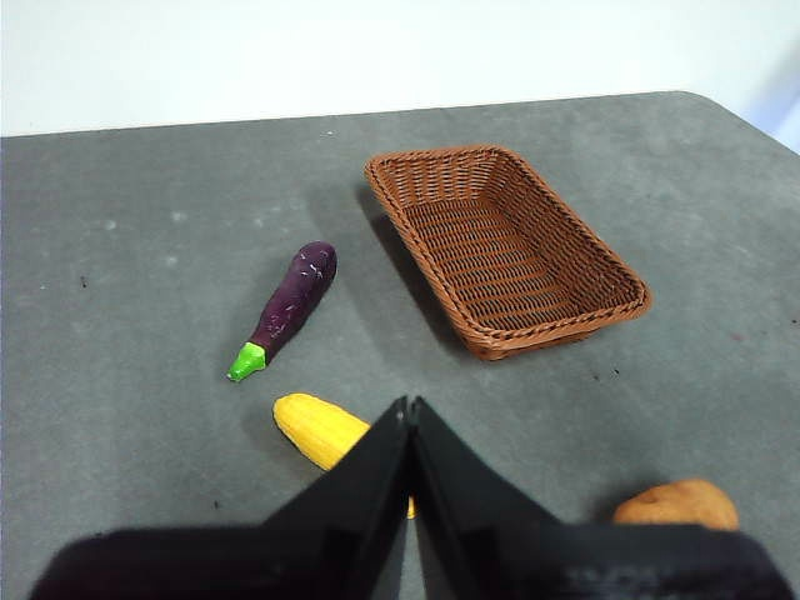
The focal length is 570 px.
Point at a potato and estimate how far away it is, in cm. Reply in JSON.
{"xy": [678, 505], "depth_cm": 39.8}
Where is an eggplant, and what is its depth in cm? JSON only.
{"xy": [285, 308], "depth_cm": 48.5}
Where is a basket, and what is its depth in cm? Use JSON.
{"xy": [506, 249], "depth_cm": 63.5}
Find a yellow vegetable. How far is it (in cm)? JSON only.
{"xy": [325, 430], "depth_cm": 40.0}
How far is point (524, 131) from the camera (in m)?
0.866
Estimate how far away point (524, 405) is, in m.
0.491
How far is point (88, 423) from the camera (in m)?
0.419
